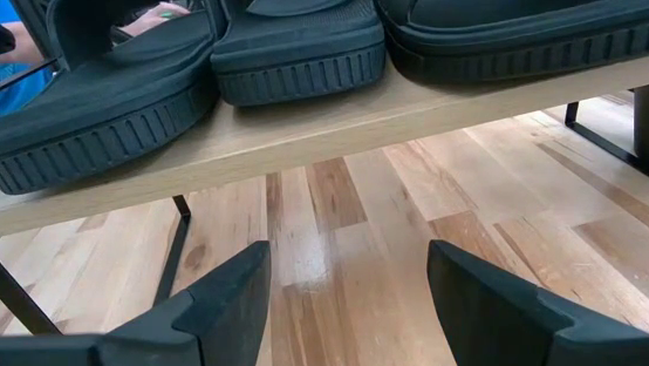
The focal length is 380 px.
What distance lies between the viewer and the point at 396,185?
365 millimetres

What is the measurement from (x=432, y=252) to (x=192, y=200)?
0.359 meters

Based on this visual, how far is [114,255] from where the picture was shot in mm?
359

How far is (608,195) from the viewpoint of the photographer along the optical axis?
0.982 feet

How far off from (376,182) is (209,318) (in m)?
0.323

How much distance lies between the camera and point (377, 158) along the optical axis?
16.26 inches

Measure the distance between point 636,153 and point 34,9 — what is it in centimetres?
82.5

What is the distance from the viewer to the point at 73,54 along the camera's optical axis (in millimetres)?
217

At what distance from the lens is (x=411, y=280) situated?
0.267 metres

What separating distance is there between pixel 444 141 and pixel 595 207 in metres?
0.160

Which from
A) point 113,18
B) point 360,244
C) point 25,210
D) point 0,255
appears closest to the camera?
point 25,210

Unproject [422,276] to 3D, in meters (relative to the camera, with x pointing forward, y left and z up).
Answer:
(0.268, -0.069, -0.066)

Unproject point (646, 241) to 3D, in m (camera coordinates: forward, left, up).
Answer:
(0.257, -0.218, -0.039)

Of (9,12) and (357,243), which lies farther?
(9,12)

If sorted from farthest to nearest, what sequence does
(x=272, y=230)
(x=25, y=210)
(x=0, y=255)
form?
(x=0, y=255), (x=272, y=230), (x=25, y=210)

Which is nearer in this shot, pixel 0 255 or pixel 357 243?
pixel 357 243

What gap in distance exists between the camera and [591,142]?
0.363m

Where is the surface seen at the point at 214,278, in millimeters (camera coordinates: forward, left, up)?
(80, 23, -20)

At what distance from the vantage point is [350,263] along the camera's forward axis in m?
0.292

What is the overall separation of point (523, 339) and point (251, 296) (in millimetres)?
54

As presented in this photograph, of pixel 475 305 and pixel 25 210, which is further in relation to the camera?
pixel 25 210

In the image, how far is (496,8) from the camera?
0.535 ft
